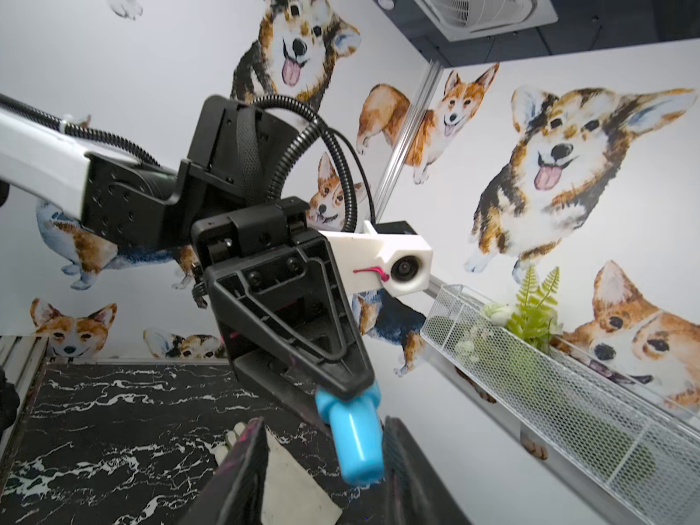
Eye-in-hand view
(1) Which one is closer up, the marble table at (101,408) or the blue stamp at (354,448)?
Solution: The blue stamp
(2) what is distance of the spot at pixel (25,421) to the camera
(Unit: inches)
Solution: 17.3 inches
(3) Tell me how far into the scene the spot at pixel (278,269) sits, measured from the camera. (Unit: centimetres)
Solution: 15.2 centimetres
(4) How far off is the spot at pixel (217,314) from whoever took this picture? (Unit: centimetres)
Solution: 14.1 centimetres
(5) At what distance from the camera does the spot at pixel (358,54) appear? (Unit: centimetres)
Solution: 75.5 centimetres
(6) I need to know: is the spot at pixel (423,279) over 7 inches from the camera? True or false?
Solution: True
